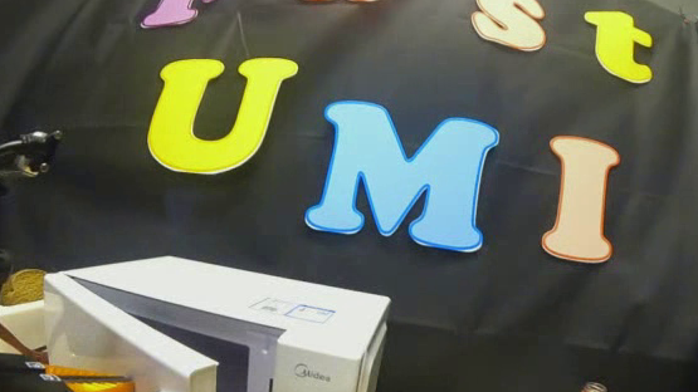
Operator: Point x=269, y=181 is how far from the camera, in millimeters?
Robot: roughly 817 millimeters
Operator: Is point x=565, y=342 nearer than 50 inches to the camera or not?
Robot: yes
